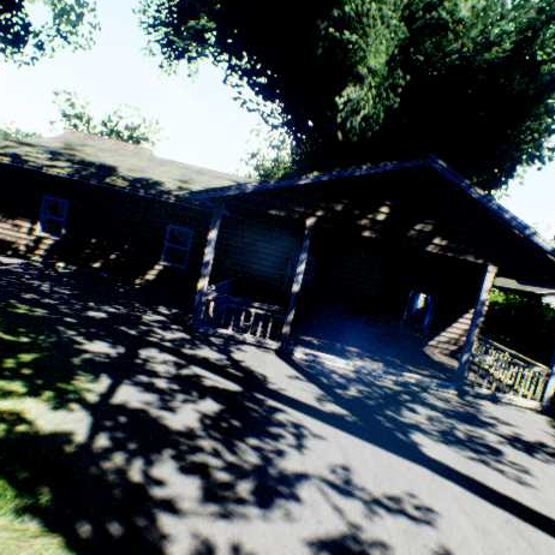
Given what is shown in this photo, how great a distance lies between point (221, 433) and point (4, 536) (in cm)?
279

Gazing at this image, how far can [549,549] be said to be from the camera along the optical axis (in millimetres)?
4274

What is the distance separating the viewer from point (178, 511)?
12.6 feet

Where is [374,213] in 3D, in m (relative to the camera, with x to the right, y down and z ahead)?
(2.60, -1.68, 10.13)

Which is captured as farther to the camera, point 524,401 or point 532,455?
point 524,401

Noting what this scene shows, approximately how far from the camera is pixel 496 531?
4436 millimetres

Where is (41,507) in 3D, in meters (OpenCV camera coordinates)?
(-2.15, 2.12, 3.58)

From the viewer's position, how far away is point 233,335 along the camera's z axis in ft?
34.5

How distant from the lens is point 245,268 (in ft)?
51.0

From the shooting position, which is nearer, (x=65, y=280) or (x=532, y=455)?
(x=532, y=455)

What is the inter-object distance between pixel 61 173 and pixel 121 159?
172 inches

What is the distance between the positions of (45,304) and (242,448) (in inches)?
300

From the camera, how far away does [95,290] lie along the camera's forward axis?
13.3 meters

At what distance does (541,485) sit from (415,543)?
134 inches

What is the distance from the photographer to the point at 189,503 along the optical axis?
13.0ft

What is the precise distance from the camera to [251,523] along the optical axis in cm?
385

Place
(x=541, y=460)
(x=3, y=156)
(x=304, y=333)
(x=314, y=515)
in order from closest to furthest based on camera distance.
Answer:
(x=314, y=515)
(x=541, y=460)
(x=304, y=333)
(x=3, y=156)

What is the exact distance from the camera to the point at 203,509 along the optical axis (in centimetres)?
392

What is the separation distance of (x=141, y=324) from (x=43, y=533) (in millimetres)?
7270

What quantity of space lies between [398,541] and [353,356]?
755 cm

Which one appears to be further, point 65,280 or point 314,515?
point 65,280

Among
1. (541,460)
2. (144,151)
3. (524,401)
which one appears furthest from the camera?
(144,151)

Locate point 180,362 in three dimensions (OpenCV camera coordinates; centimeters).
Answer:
(-199, 180, 813)
